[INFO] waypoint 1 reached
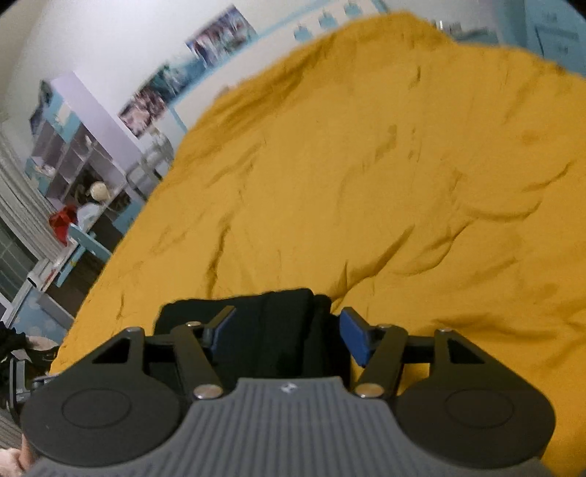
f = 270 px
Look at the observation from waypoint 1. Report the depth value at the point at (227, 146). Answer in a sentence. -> The point at (227, 146) sits about 115.8 cm away.
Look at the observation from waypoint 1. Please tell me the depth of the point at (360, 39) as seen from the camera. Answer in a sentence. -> It's 91.2 cm away.
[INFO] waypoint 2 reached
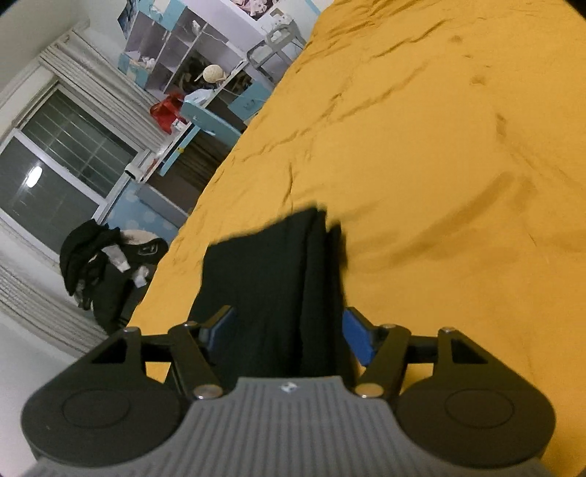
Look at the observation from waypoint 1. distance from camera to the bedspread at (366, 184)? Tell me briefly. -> About 35.9 cm from the camera.
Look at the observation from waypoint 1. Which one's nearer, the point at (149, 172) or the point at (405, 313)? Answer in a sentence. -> The point at (405, 313) sits closer.
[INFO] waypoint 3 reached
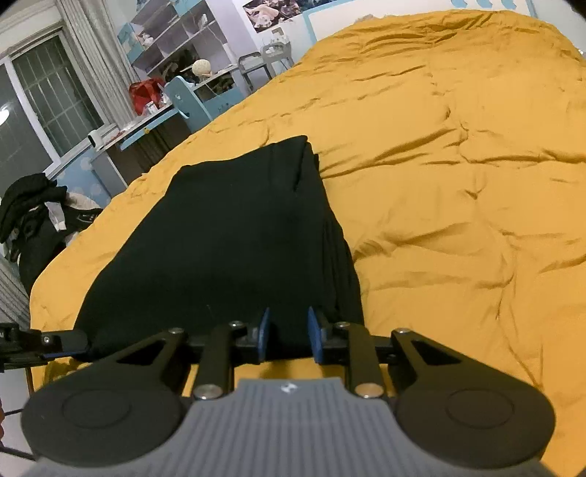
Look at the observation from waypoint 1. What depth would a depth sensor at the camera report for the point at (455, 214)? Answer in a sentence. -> It's 22.1 cm away.
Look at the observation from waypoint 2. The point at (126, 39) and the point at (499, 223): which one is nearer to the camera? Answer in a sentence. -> It looks like the point at (499, 223) is nearer.
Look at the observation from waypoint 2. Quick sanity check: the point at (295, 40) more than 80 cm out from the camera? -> yep
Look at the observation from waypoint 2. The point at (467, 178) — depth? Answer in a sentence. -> The depth is 23.6 cm.
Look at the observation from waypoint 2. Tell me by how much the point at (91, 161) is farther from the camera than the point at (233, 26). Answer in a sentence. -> The point at (91, 161) is 78.9 cm farther back.
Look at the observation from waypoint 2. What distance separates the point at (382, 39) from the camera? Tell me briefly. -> Maybe 64.7 cm.
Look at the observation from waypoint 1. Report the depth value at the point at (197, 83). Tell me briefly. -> 157.4 cm from the camera.
